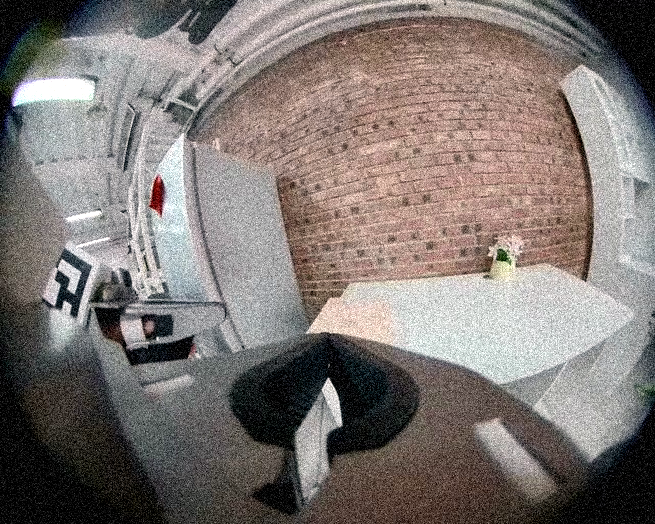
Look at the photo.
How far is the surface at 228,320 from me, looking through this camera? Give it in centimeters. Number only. 48.1
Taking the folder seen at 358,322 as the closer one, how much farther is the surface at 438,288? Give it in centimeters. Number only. 18.4
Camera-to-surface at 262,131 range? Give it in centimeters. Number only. 83.3
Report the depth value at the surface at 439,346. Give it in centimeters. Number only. 32.9
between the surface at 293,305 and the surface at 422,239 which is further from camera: surface at 293,305
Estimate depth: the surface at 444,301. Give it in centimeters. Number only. 50.3
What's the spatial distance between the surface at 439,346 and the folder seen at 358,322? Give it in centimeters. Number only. 23.4
